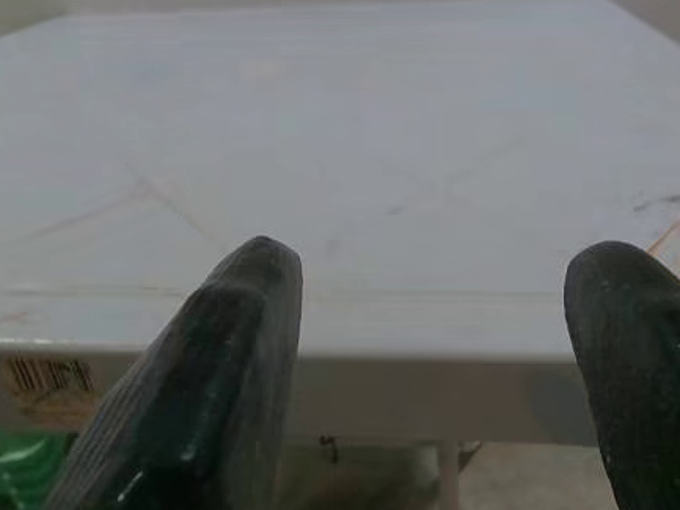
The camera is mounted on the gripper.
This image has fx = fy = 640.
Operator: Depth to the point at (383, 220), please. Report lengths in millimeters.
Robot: 305
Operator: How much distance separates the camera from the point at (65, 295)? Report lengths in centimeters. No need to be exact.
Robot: 27
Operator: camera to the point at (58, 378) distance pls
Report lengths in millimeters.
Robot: 238
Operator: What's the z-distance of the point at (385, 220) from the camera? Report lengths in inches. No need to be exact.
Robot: 12
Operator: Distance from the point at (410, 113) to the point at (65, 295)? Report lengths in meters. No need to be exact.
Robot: 0.27
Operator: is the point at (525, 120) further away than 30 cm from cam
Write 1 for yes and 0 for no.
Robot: 1
